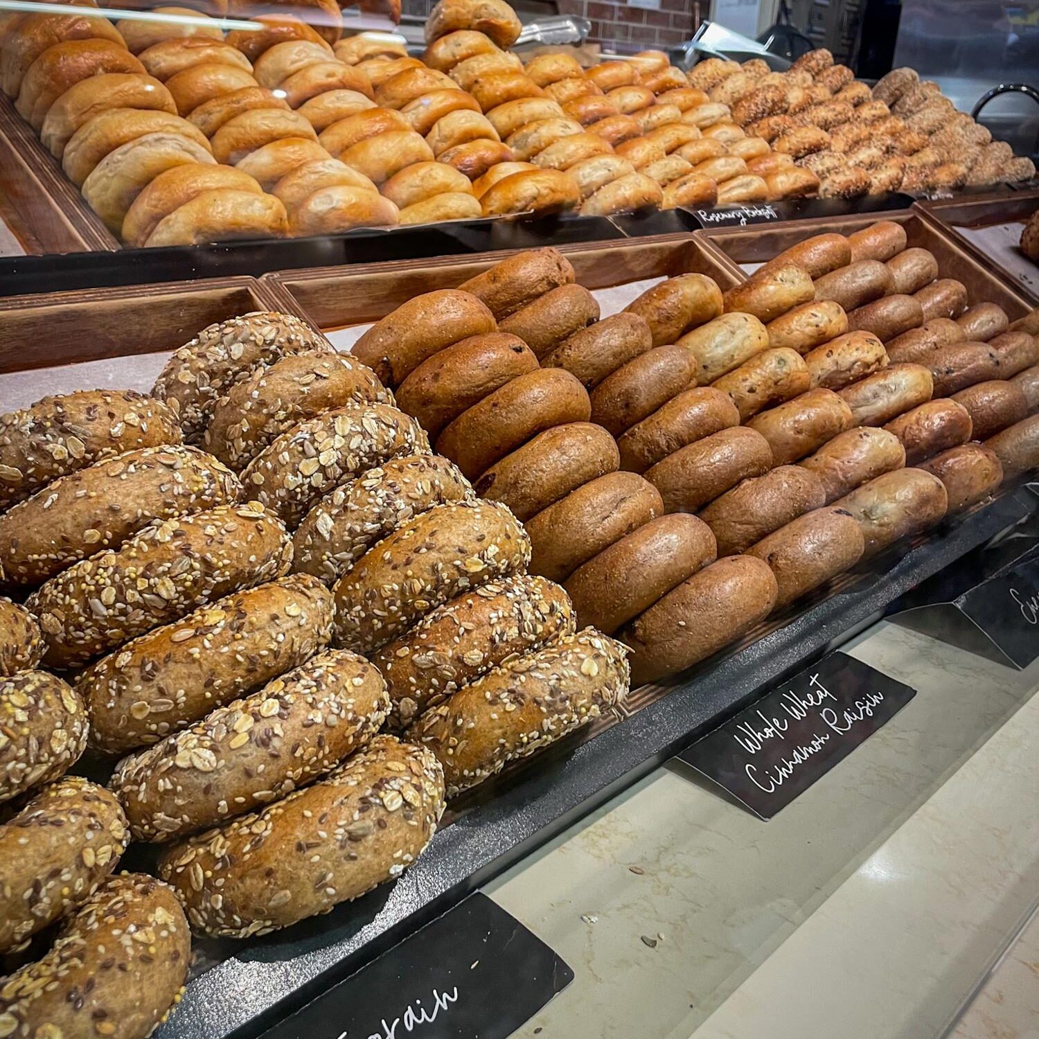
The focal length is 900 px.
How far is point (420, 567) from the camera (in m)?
0.426
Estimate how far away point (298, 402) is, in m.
0.455
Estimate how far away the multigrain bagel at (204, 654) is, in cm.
36.1
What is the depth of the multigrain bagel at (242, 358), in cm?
48.8
